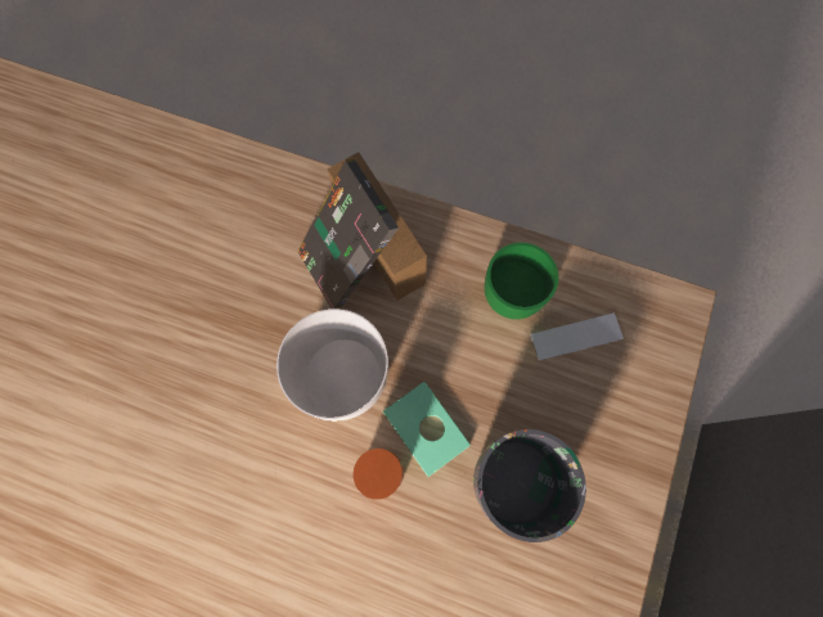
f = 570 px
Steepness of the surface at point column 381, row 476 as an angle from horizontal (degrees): 0
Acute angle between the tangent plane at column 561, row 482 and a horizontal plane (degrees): 85
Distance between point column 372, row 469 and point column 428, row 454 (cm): 7.7
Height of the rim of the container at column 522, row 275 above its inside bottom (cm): 3.8
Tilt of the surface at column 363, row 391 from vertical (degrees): 90
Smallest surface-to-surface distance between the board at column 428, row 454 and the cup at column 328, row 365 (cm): 1.2
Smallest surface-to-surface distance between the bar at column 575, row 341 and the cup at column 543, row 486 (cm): 7.5
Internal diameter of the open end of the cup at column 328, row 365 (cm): 8.9
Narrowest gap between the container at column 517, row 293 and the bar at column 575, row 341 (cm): 1.6
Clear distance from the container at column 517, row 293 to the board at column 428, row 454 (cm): 9.6
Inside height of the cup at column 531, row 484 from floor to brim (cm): 7.6
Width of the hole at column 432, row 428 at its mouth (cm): 2.4
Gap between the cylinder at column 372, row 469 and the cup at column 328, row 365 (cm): 3.1
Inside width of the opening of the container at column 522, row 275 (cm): 5.9
